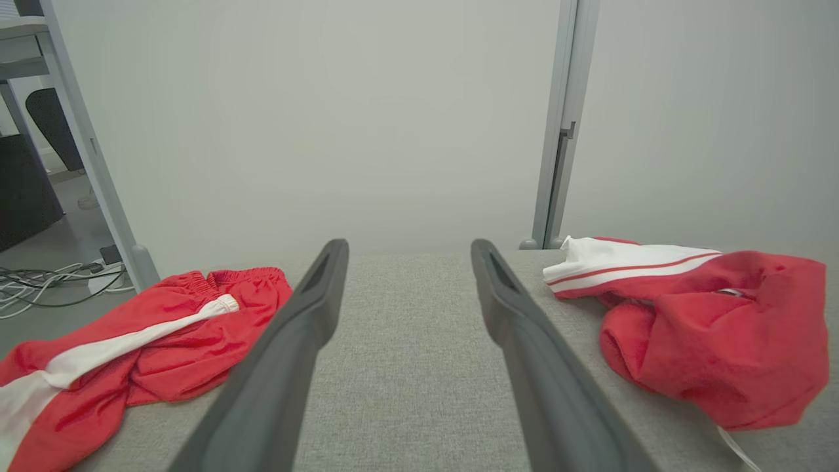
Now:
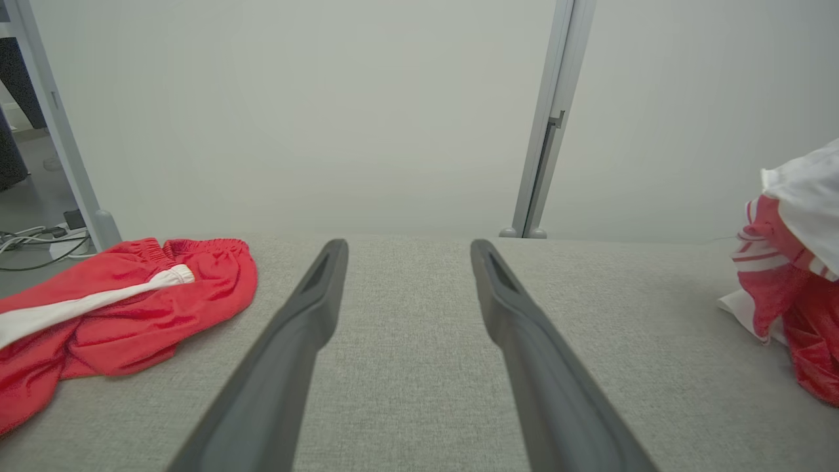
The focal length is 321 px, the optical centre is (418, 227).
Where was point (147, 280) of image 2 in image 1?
[197, 311]
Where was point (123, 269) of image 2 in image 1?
[174, 301]
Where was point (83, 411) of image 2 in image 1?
[150, 435]
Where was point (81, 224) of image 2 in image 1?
[117, 259]
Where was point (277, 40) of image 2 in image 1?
[296, 78]
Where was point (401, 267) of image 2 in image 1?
[428, 285]
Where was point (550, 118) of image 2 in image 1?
[562, 129]
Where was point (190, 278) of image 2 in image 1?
[235, 306]
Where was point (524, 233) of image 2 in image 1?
[545, 244]
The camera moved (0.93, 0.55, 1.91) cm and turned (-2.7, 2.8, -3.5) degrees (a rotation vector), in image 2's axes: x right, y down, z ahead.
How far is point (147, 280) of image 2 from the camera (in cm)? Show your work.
Same point in image 1: (197, 311)
Lens distortion: too large to triangulate
Depth ~ 28.0 cm
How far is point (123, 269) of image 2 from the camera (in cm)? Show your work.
Same point in image 1: (174, 301)
Lens distortion: too large to triangulate
Depth ~ 28.3 cm
